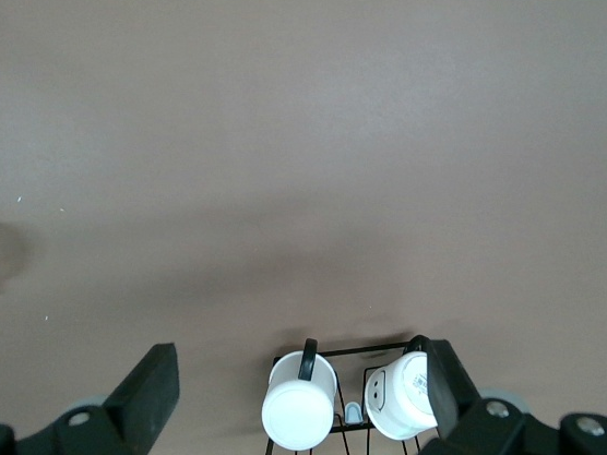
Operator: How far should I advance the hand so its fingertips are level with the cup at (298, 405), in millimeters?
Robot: 307 mm
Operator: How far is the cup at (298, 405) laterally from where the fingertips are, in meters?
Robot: left 0.025 m
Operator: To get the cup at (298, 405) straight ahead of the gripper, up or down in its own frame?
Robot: down
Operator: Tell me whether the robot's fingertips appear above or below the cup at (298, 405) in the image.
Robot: above
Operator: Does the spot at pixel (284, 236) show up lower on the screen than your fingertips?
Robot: no
